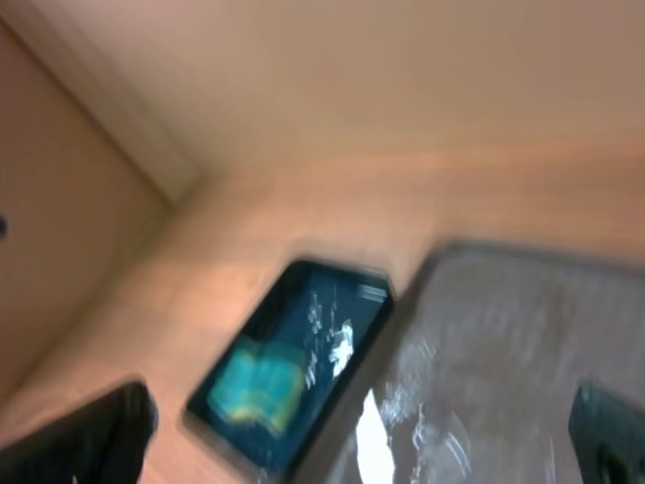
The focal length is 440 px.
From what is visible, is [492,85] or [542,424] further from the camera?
[492,85]

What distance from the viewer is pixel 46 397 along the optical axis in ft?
2.581

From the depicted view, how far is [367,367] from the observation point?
0.482 m

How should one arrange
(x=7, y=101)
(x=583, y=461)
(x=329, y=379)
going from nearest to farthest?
(x=583, y=461) < (x=329, y=379) < (x=7, y=101)

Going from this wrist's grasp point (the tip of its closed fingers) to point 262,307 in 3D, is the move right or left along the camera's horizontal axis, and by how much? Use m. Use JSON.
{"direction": "left", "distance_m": 0.089}

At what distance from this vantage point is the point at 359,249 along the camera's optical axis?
0.614m

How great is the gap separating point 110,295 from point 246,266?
0.348 meters

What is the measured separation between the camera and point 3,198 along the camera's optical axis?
2.735ft

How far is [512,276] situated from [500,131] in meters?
0.260

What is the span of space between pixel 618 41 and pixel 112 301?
0.917 m

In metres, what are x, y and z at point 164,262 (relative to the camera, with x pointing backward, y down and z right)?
(-0.872, 0.040, -0.303)

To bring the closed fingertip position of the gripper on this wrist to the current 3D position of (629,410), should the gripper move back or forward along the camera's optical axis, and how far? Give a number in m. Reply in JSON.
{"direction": "back", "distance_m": 0.023}

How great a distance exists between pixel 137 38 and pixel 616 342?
0.898 metres

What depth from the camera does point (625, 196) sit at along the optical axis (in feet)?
1.461

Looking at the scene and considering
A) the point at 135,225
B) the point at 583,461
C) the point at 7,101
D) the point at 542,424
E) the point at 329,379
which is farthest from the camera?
the point at 135,225

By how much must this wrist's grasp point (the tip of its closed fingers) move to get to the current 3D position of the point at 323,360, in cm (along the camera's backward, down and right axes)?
(-42.5, 10.6, -0.7)

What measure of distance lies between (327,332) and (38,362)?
0.649 meters

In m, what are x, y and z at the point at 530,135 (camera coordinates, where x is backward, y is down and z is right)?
(-0.579, -0.148, 0.288)

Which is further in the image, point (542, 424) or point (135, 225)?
point (135, 225)

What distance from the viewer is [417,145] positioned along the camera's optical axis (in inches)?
27.39

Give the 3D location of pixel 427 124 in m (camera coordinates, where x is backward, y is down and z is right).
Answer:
(-0.687, -0.189, 0.170)

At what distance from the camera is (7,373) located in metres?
0.853

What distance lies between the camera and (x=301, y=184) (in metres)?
0.799

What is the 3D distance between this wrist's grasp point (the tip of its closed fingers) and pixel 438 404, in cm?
36.0

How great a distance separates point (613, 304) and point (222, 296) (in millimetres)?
538

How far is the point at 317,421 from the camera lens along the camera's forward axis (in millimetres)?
472
